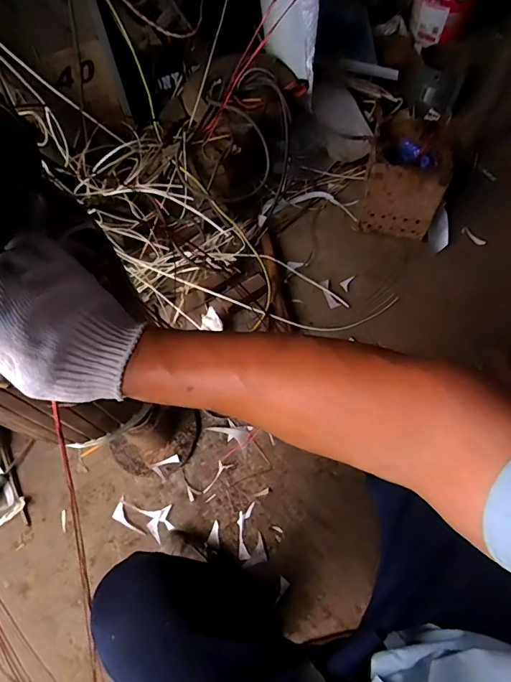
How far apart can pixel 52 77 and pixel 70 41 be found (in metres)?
0.104

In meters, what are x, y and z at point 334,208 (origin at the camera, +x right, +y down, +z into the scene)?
(0.233, -0.388, 1.256)

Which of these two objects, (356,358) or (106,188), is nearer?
(356,358)

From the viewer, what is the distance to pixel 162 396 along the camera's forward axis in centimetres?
33.1

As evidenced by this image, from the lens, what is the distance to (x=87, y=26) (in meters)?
1.042

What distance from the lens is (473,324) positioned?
1.006 metres

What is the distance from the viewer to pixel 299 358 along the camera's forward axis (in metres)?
0.297

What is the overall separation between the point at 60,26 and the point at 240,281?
0.722 m

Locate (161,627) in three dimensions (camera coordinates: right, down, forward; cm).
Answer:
(-9.4, 28.7, 42.9)

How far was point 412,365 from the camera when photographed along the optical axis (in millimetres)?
278

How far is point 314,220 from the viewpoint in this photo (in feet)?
4.218

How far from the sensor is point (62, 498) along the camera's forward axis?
915 mm

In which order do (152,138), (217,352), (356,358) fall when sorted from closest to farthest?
(356,358)
(217,352)
(152,138)

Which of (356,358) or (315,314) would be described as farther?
(315,314)

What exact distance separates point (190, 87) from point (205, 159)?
25.7cm

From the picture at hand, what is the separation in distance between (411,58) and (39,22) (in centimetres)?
110.6

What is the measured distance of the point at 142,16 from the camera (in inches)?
40.74

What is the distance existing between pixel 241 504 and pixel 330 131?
1083 millimetres

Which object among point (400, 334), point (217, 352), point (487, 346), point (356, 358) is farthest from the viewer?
point (400, 334)

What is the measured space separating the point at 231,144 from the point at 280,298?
1.322 ft

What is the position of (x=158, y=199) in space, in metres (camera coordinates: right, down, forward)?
(-0.255, -0.372, 1.123)

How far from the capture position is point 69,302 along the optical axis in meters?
0.328

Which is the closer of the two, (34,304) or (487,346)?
(34,304)
